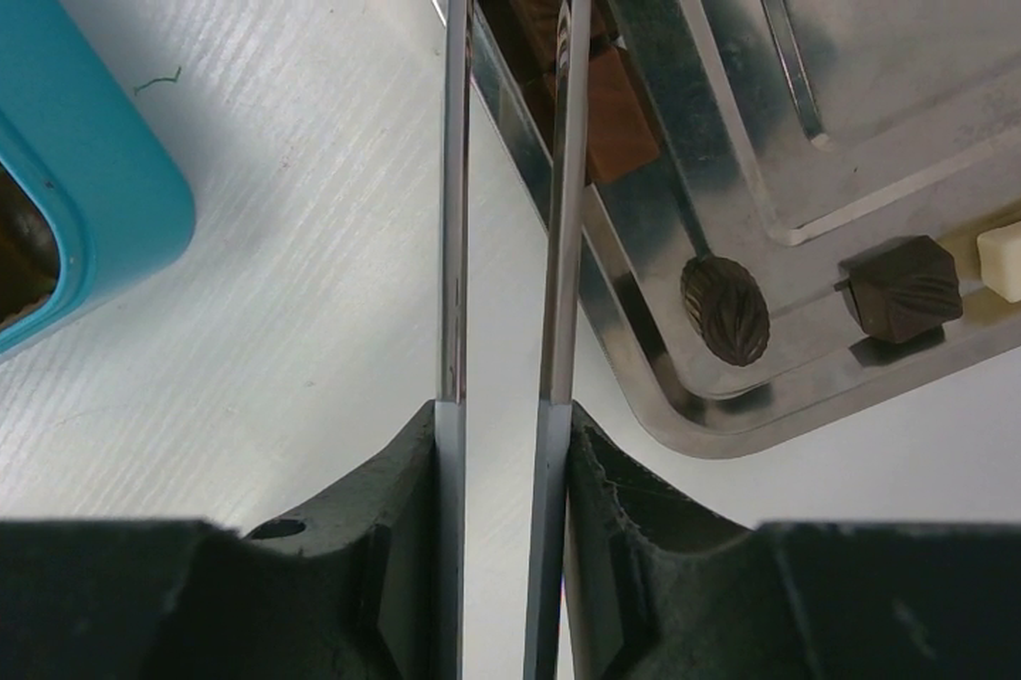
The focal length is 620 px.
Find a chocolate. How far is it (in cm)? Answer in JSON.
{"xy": [906, 296], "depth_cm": 19.1}
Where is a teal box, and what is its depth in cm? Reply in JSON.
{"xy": [4, 53], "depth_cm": 14.1}
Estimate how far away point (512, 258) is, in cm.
20.4
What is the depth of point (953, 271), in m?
0.189
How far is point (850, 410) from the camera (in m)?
0.213
